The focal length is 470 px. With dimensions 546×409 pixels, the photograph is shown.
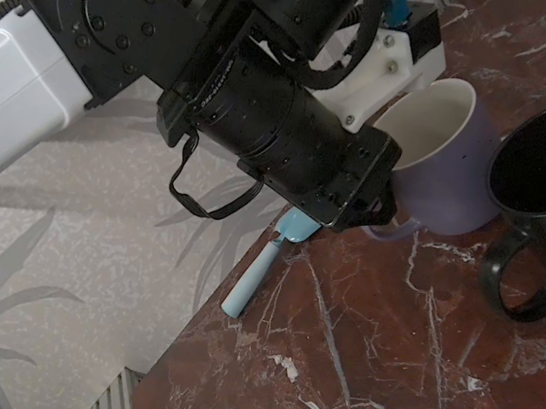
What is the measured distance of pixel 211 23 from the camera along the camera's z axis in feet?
0.809

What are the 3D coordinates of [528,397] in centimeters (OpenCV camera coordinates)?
(16.4, 12.1, 33.2)

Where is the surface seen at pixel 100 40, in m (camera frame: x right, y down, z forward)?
(-0.084, -0.073, 0.221)

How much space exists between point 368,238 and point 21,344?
0.532m

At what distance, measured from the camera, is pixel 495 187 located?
33.3 cm

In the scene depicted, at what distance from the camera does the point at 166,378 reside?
2.081ft

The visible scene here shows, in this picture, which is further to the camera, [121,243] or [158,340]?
[158,340]

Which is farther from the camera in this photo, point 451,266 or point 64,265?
point 64,265

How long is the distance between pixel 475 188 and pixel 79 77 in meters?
0.294

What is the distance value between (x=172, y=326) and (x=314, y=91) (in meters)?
0.547

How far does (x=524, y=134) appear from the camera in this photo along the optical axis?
1.129ft

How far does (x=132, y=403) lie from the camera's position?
66.0 cm

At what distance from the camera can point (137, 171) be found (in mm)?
657

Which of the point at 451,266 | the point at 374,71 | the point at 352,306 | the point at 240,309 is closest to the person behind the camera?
the point at 374,71

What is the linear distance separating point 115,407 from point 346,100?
578 mm

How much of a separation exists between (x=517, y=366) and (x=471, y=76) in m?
0.328

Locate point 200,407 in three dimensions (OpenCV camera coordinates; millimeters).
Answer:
(-91, 232, 547)

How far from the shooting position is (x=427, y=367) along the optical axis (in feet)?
1.282

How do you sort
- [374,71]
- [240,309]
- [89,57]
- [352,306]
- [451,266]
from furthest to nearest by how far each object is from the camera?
[240,309], [352,306], [451,266], [374,71], [89,57]

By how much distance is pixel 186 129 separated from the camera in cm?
27.4

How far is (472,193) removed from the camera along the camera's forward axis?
384mm

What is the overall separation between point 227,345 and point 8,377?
0.377 meters

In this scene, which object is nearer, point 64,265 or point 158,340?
point 64,265
